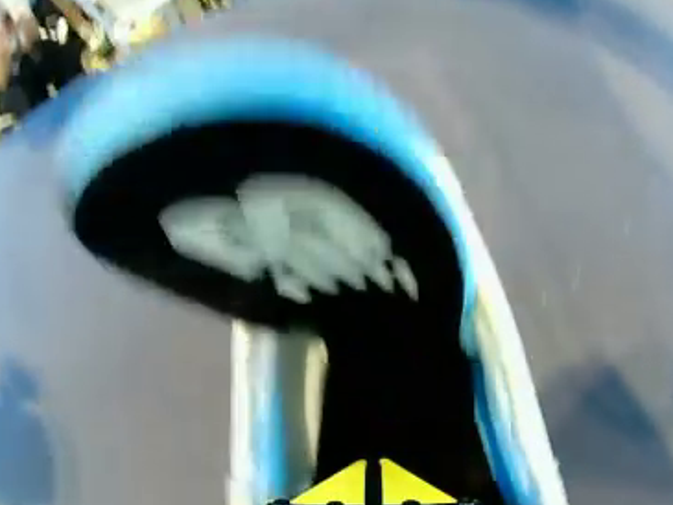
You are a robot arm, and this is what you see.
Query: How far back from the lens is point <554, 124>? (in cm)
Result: about 20.3 centimeters
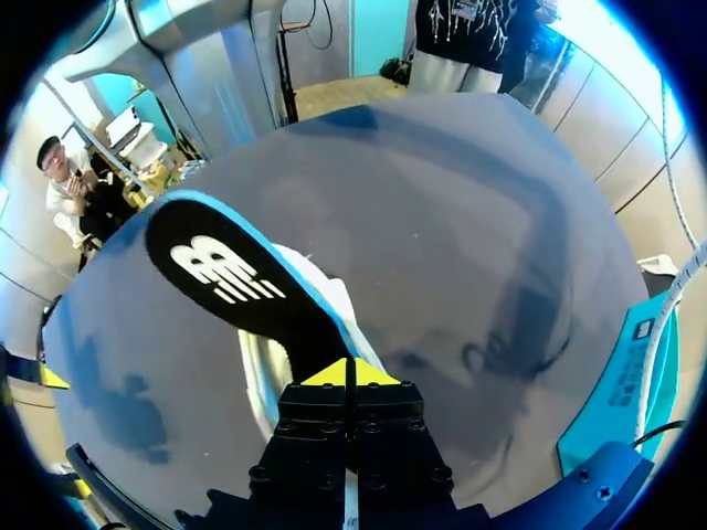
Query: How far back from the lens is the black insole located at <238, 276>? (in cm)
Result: about 10.7 centimeters
